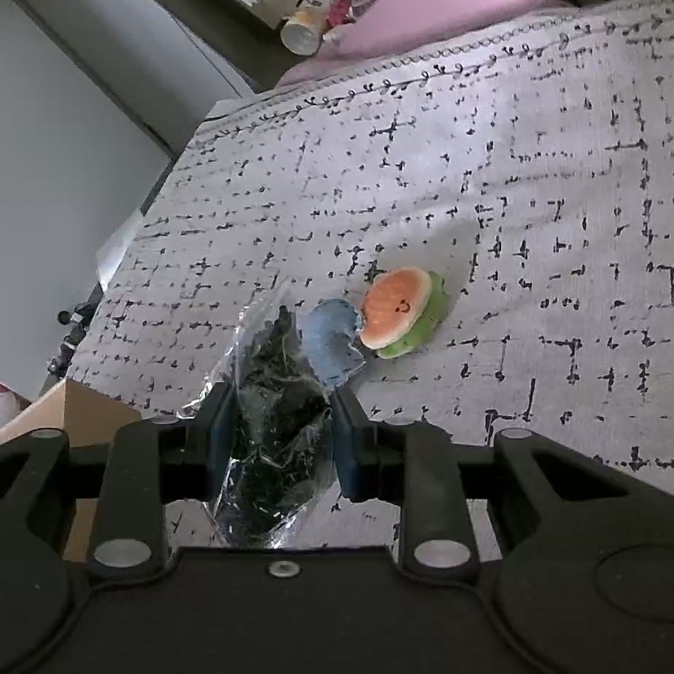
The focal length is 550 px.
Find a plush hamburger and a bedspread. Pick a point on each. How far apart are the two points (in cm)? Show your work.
Plush hamburger: at (404, 306), depth ≈ 31.5 cm
Bedspread: at (623, 184), depth ≈ 28.5 cm
Offset in the image plane ≈ 15.6 cm
Depth offset = 31.5 − 28.5 = 3.0 cm
Straight-line distance = √(offset in the image plane² + depth offset²) = √(15.6² + 3.0²) = 15.9 cm
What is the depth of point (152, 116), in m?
1.638
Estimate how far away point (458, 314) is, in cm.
32.0
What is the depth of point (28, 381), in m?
1.393
